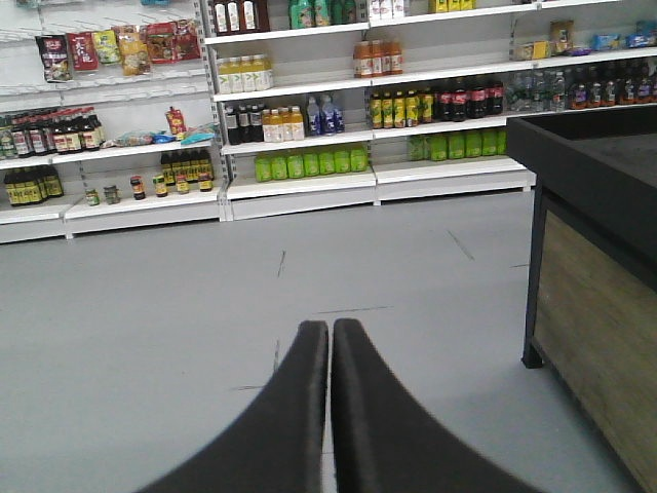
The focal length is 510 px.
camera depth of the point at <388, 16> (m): 2.80
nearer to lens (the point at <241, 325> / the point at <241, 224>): point at <241, 325>
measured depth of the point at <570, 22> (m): 3.01
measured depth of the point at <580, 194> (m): 1.02
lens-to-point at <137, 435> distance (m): 1.44
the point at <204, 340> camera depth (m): 1.86
